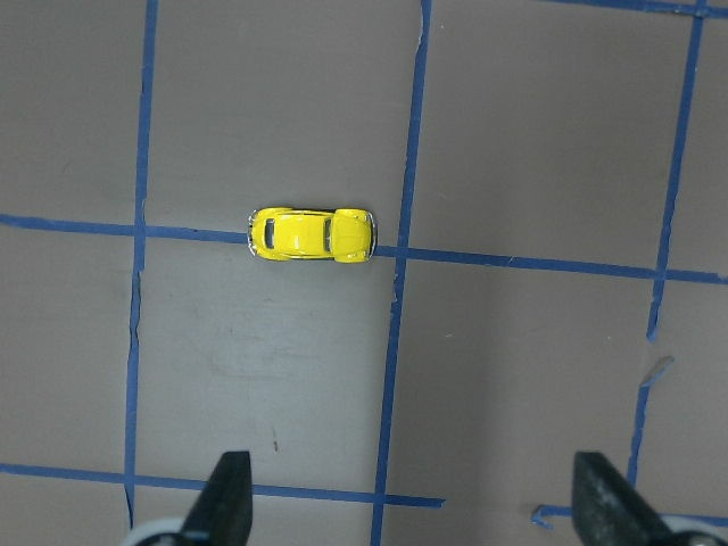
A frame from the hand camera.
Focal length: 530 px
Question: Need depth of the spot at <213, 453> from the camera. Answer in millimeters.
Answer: The depth is 508mm.

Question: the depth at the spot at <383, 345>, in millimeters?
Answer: Roughly 498mm from the viewpoint.

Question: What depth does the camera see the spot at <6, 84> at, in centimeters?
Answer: Estimated at 47cm.

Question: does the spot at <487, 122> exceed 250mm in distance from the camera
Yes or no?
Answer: yes

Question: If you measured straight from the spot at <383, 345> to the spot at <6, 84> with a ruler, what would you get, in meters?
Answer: It's about 0.42m.

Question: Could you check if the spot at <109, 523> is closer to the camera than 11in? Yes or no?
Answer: no

